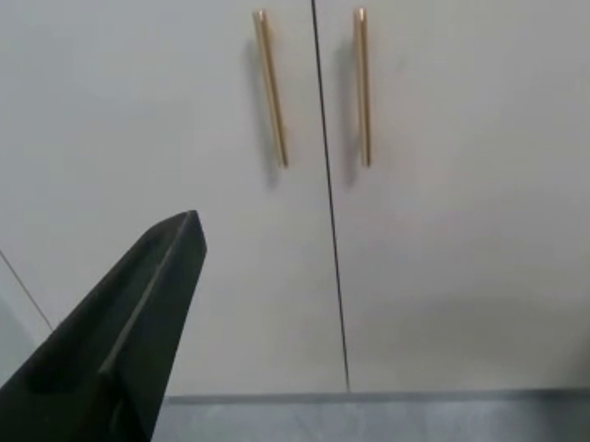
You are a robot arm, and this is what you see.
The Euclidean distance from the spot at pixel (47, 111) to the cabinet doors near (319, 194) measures 271 mm.
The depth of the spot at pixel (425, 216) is 591 mm.
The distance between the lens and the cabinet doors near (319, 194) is 583 mm.
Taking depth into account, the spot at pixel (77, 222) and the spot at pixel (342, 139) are 319 mm apart.
